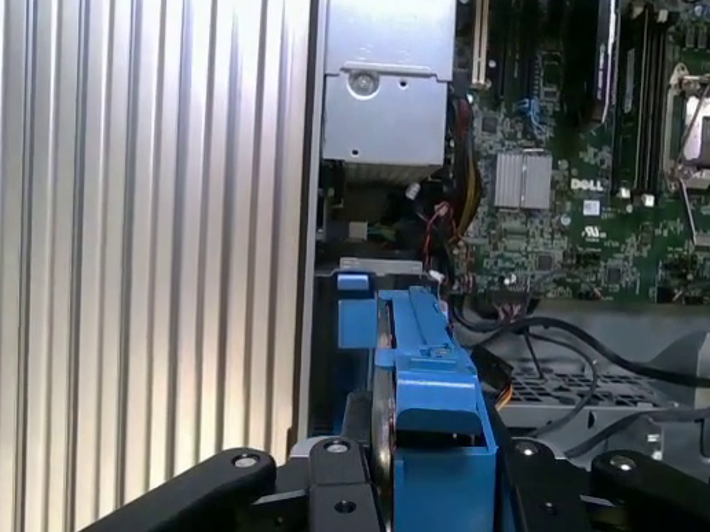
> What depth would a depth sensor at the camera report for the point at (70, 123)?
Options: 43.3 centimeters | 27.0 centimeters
43.3 centimeters
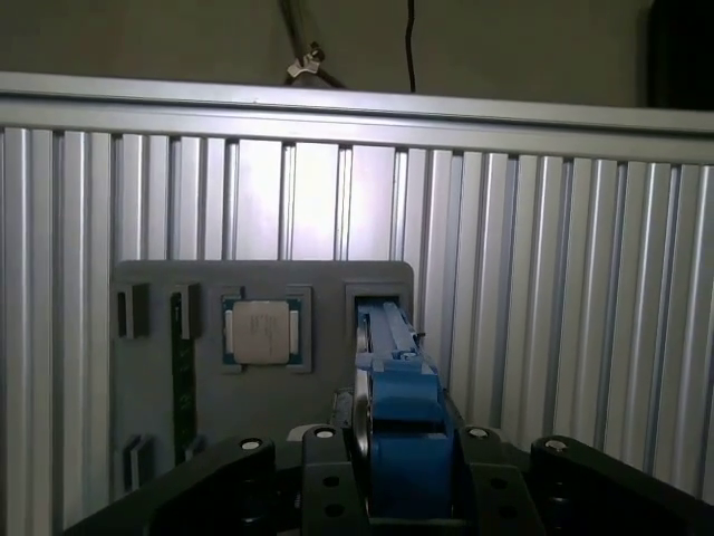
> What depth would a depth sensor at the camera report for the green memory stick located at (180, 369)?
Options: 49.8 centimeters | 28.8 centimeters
28.8 centimeters
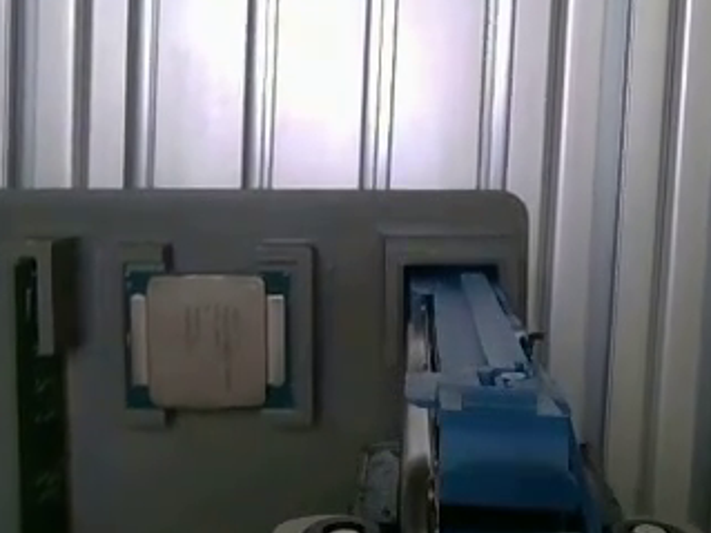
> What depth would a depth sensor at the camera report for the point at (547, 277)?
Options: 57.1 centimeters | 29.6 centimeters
29.6 centimeters
